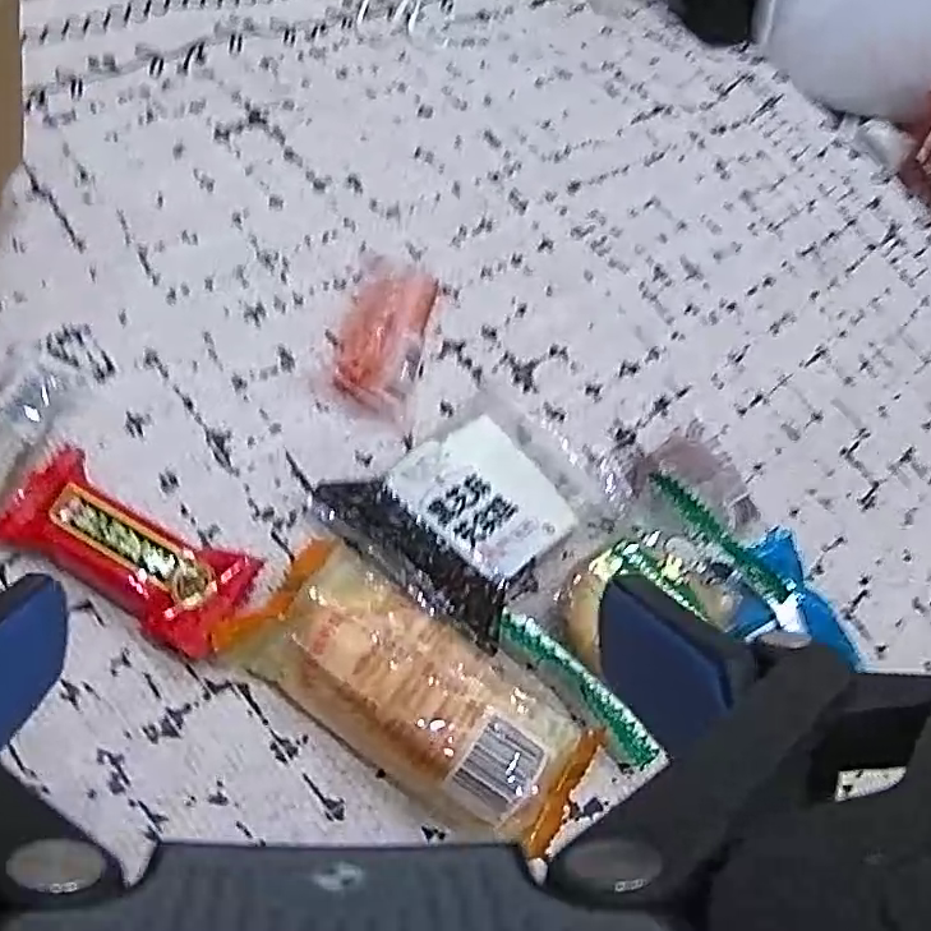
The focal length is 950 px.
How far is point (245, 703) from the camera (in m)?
0.243
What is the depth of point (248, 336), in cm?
32.9
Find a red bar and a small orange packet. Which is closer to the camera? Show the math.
Red bar: at (119, 544), depth: about 24.9 cm
Small orange packet: at (387, 327), depth: about 32.3 cm
Comparison: 24.9 < 32.3
Closer: red bar
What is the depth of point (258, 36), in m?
0.439
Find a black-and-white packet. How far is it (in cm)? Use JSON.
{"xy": [464, 506], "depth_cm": 27.8}
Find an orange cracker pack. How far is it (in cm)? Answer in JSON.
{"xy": [425, 685], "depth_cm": 23.4}
